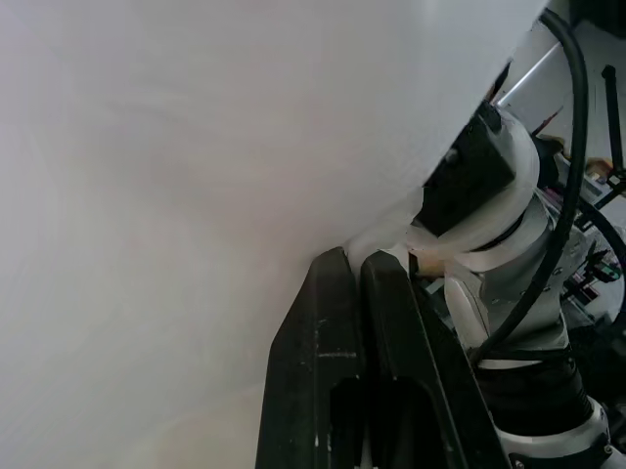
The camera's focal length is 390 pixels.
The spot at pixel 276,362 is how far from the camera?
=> about 6.3cm
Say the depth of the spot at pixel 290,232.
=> about 8.5cm
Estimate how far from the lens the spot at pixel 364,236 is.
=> about 7.9cm
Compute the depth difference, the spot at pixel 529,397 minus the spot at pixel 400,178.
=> about 12.8cm
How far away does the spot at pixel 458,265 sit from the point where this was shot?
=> about 18.6cm
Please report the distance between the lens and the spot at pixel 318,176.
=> about 7.9cm
